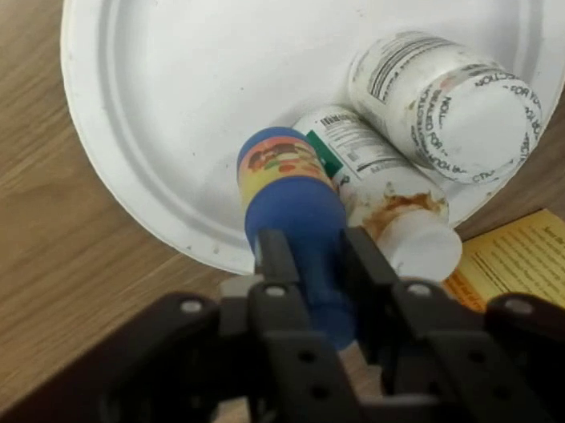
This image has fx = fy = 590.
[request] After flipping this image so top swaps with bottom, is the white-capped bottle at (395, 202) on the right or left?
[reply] right
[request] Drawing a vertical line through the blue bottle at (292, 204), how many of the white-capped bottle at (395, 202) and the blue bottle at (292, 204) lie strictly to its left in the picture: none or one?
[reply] none
